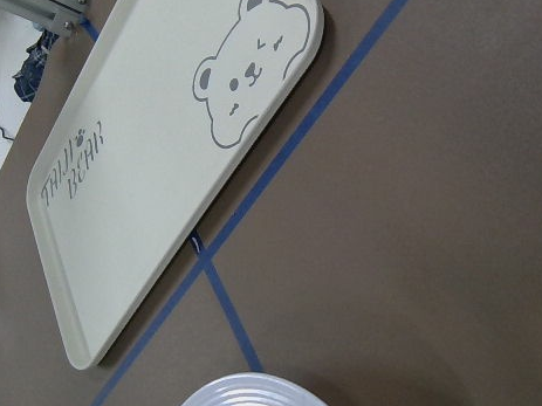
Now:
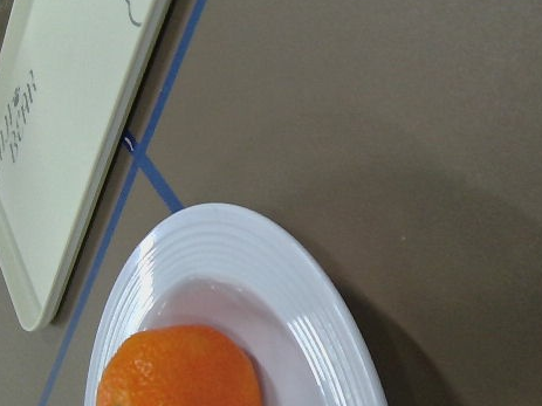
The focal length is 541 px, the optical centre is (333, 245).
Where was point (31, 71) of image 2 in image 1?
[99, 122]
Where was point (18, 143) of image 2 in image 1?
[77, 183]
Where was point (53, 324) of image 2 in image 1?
[100, 366]
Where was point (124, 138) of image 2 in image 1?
[192, 237]
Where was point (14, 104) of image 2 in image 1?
[77, 144]
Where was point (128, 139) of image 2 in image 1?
[195, 240]
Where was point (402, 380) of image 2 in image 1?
out of view
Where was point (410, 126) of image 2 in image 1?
[447, 359]
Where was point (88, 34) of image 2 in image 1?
[166, 122]
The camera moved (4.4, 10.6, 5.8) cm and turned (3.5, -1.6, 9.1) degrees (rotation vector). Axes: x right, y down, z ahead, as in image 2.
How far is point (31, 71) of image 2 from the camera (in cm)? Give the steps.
Same point in image 1: (99, 122)
Lens distortion: small
Corrected for the turn = (99, 122) rotated by (-3.5, 1.6, -9.1) degrees = (105, 194)
Shift in y = 194 - 71 = 123 px
Pixels from centre = 194 - 245 = -51 px
Depth = (focal length × move down - pixels from centre × move ahead) / shift = (541 × 10.6 - (-51) × 5.8) / 123 = (5734.6 - (-295.8)) / 123 = 6030.4 / 123 = 49.0 cm
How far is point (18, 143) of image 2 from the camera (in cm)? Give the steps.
Same point in image 1: (77, 183)
Lens distortion: small
Corrected for the turn = (77, 183) rotated by (-3.5, 1.6, -9.1) degrees = (92, 256)
Shift in y = 256 - 143 = 113 px
Pixels from centre = 256 - 245 = 11 px
Depth = (focal length × move down - pixels from centre × move ahead) / shift = (541 × 10.6 - 11 × 5.8) / 113 = (5734.6 - 63.8) / 113 = 5670.8 / 113 = 50.2 cm
